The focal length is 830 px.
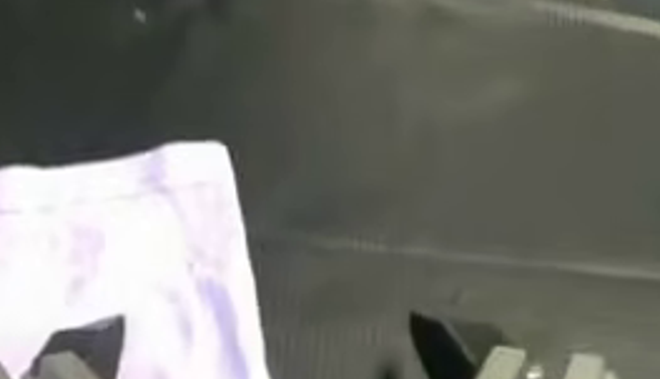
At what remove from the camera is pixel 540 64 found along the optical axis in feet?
1.108

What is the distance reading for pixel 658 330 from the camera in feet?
0.843

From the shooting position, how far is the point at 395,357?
24.3 centimetres

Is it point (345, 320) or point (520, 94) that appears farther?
point (520, 94)

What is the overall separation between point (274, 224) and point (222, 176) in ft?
0.087

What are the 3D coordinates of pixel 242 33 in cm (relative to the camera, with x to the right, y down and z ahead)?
(-3.7, -6.5, 34.0)

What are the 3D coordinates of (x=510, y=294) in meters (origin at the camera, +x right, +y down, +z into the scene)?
(0.054, 0.032, 0.261)

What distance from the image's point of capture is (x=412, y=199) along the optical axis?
0.284m

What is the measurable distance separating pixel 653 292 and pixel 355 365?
0.317ft

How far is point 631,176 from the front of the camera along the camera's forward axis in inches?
11.77

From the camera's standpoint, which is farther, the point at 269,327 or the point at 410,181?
the point at 410,181

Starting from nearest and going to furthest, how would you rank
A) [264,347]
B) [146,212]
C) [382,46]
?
1. [264,347]
2. [146,212]
3. [382,46]

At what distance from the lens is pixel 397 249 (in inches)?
10.62

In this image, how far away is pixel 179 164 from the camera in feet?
0.935

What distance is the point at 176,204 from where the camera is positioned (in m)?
0.274

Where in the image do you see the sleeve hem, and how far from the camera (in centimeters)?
(136, 176), 28.1 centimeters

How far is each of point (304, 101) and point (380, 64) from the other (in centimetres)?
3.8

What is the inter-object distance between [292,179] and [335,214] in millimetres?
21
